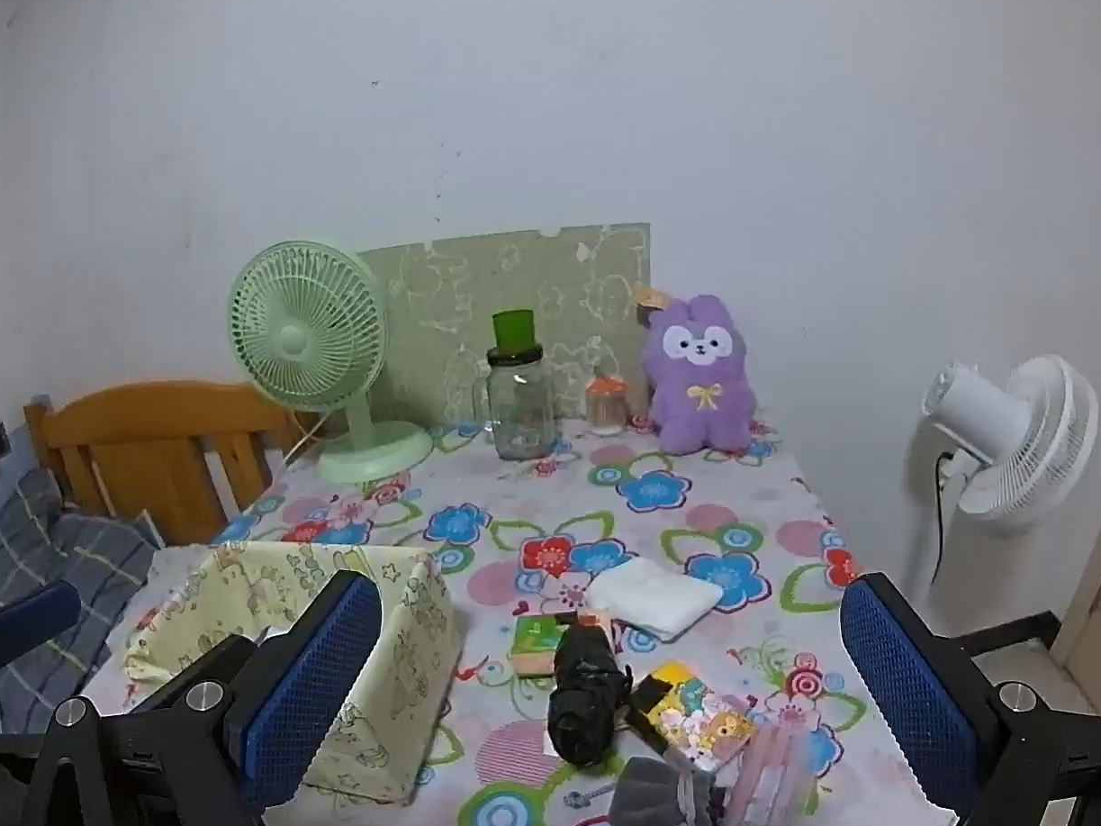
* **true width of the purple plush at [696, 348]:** 12 centimeters
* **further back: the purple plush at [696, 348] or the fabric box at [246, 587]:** The purple plush
